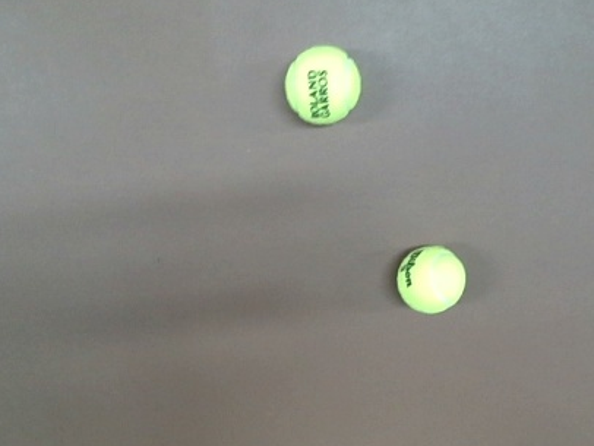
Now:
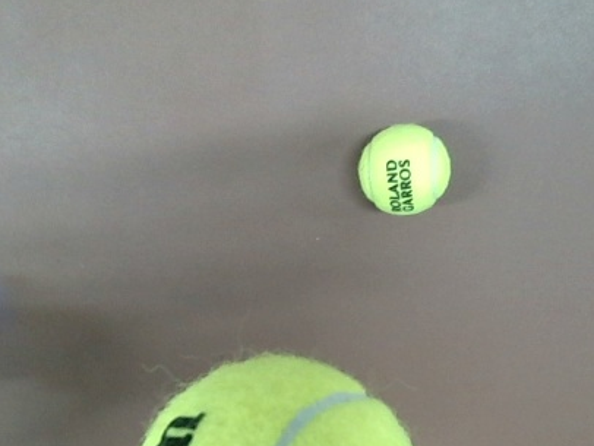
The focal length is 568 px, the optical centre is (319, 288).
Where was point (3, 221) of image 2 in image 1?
out of view
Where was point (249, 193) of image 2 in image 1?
[189, 106]
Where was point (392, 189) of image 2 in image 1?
[312, 95]
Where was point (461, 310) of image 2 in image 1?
[369, 218]
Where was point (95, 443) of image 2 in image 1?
[31, 348]
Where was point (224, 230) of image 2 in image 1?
[165, 139]
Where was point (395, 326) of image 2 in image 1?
[313, 232]
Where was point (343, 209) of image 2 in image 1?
[270, 124]
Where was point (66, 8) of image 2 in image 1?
out of view
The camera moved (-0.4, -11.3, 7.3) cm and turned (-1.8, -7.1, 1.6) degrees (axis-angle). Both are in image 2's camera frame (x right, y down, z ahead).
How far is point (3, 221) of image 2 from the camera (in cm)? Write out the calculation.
Same point in image 1: out of view, so can't triangulate
Estimated depth: about 53.3 cm
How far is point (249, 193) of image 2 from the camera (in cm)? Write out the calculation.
Same point in image 1: (189, 106)
Lens distortion: small
Without the rotation = (189, 106) rotated by (1.8, 7.1, -1.6) degrees = (255, 93)
Shift in y = 93 - 193 = -100 px
Pixels from centre = 93 - 288 = -195 px
Depth = (focal length * move down - pixels from centre * move ahead) / shift = (568 * (-11.3) - (-195) * 7.3) / (-100) = (-6418.4 - (-1423.5)) / (-100) = -4994.9 / (-100) = 49.9 cm
